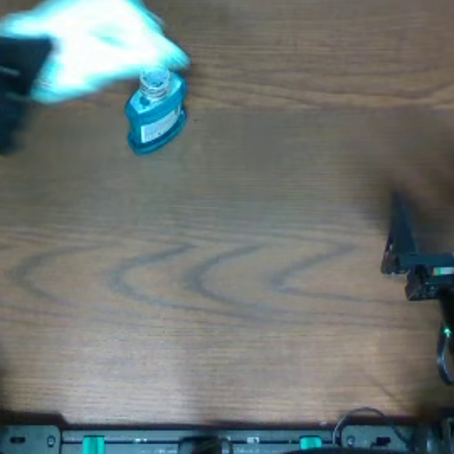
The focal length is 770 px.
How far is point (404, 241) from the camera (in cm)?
71.3
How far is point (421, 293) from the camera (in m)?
0.726
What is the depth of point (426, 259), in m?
0.700
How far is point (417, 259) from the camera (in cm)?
70.0
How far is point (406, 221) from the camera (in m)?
0.730
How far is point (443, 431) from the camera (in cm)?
70.9
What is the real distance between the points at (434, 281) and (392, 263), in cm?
4.1
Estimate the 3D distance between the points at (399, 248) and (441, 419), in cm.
16.6
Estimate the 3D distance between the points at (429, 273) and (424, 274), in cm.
0.5
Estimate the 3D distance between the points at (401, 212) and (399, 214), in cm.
0.3
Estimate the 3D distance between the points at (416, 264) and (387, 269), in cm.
3.2
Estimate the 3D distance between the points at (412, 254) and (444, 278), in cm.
3.4
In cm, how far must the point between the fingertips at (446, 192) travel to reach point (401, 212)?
6.1
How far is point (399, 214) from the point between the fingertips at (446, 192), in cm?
6.3
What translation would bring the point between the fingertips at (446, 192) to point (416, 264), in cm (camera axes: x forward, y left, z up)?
-5.2, 4.7, -6.4
